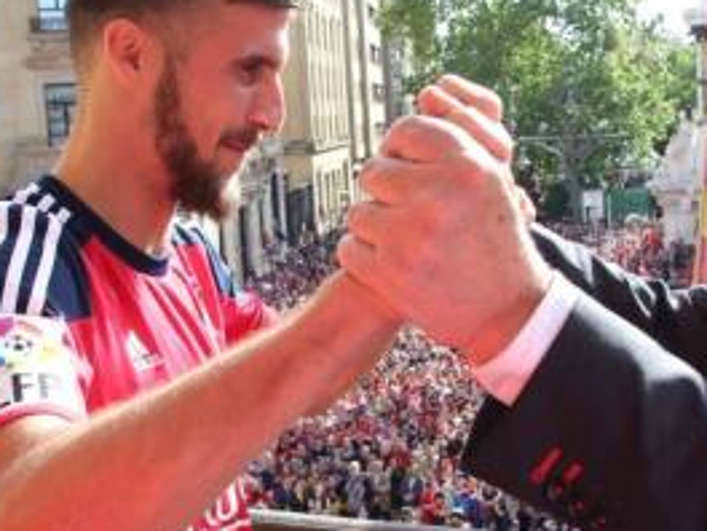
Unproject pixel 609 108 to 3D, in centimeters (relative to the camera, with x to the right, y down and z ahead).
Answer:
(923, -564, 4489)

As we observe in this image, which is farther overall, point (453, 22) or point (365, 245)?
point (453, 22)

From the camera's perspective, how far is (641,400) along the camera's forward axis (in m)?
1.33

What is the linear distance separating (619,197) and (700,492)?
6382 cm

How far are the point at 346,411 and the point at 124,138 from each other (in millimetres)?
17038

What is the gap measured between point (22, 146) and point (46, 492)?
31.8 metres

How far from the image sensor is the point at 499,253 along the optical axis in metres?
1.36

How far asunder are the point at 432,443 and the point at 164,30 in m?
14.8

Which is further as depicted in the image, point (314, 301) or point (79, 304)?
point (79, 304)

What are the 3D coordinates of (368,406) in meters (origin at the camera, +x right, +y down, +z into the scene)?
(0.23, 2.10, 18.76)

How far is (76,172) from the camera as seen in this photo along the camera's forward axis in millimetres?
2161

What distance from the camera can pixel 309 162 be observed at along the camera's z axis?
53.1 meters

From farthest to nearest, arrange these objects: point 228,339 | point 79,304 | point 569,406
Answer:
1. point 228,339
2. point 79,304
3. point 569,406

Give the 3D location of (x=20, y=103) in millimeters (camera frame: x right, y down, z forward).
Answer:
(-8162, -3981, 31932)

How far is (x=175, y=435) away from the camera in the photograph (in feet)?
4.78

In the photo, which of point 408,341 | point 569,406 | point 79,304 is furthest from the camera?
point 408,341

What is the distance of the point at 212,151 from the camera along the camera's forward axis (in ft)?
7.11

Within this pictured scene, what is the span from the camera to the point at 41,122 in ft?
106

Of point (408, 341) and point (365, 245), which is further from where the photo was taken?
point (408, 341)

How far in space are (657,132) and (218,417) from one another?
49214mm

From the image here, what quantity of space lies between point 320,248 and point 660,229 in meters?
11.8

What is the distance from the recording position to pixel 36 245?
1905 mm

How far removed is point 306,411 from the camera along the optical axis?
5.02ft
